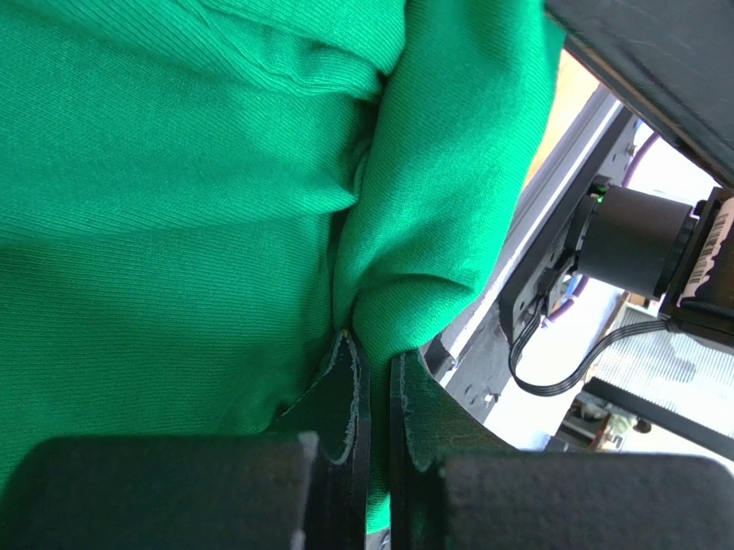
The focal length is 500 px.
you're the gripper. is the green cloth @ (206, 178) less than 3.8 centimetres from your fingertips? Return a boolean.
false
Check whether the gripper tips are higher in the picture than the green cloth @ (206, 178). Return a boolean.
false
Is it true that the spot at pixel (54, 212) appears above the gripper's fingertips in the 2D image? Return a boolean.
true
